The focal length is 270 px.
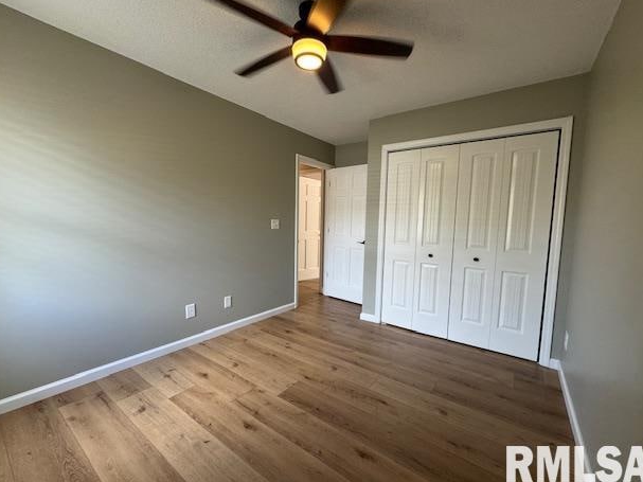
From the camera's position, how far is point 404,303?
2990 millimetres

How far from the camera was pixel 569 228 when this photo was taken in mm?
2105

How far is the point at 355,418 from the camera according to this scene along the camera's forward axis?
1.63 metres

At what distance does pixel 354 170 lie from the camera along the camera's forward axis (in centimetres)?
385

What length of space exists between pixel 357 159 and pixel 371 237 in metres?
1.46

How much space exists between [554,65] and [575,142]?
60 centimetres

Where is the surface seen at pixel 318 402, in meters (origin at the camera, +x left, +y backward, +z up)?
(0.02, -1.79, -1.09)

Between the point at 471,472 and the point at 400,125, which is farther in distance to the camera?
the point at 400,125

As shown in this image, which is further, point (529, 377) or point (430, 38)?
point (529, 377)

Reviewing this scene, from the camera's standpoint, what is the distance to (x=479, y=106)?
2450 mm

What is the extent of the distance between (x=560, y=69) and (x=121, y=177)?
11.2 feet

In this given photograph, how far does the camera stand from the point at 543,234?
2211 millimetres

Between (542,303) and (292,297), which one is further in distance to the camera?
(292,297)

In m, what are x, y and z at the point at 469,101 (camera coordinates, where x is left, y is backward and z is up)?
(-1.39, -2.50, 1.31)

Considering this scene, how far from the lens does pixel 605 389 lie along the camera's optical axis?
113 cm

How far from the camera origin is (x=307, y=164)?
381cm

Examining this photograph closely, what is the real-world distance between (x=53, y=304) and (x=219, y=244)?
1.27 metres

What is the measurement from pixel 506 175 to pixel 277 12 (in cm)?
218

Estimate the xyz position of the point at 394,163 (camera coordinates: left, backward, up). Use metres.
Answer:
(-0.81, -2.96, 0.85)

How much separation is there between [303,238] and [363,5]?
406 centimetres

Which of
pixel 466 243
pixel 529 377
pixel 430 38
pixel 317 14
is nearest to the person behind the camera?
pixel 317 14

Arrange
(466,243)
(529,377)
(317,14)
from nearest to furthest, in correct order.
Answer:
(317,14), (529,377), (466,243)

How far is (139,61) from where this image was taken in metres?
2.14
